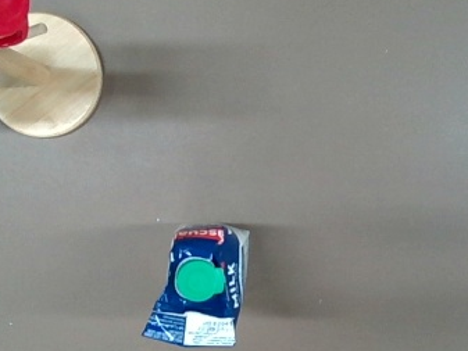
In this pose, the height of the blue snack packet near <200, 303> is 7.9 in.
